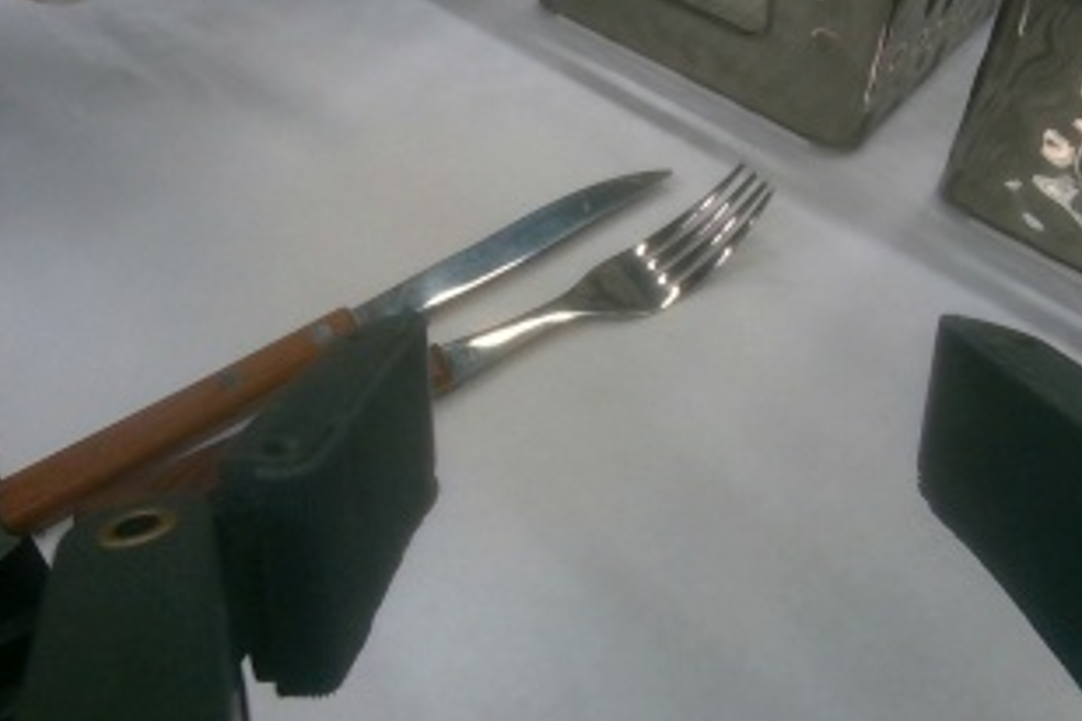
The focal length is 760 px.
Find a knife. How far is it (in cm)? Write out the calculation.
Pixel: (40, 495)
Edges: (2, 516), (611, 178)
Size in the image = √((611 - 2)² + (516 - 178)²) = 697 px
Real size ≈ 18.8 cm
Distance from the camera = focal length · real size / size in the image = 760 · 18.8 / 697 = 20.5 cm
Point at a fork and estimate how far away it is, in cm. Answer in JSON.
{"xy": [642, 281], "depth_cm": 22.5}
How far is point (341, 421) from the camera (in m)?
0.072
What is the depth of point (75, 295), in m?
0.243
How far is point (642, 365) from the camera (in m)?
0.211
